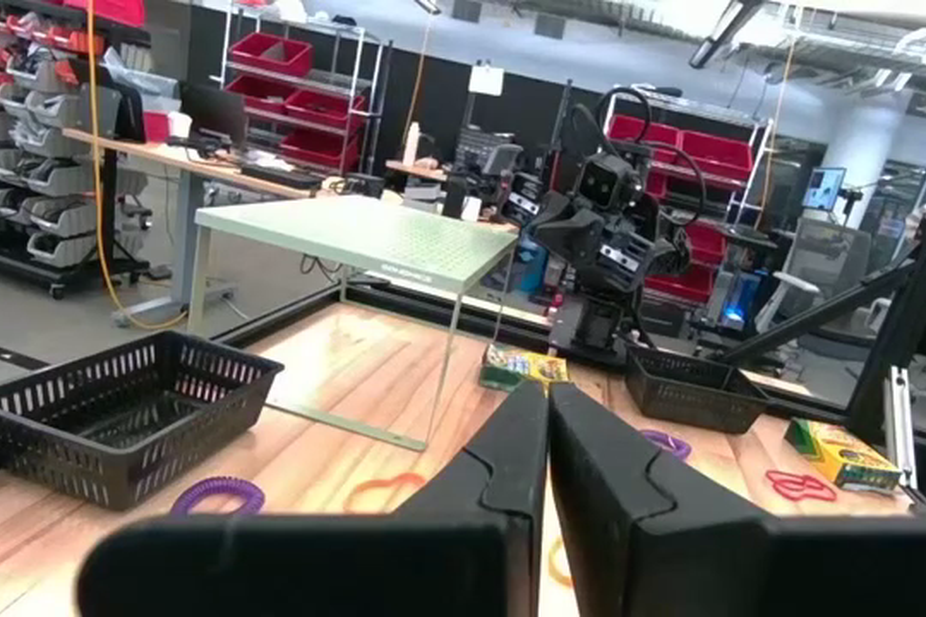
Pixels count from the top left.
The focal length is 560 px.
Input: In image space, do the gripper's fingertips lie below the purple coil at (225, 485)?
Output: no
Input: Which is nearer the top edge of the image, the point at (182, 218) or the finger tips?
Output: the point at (182, 218)
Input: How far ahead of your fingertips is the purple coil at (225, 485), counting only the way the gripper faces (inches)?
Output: 8.1 inches
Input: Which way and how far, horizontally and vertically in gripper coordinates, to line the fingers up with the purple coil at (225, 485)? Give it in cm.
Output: 19.0 centimetres left; 17.5 centimetres down
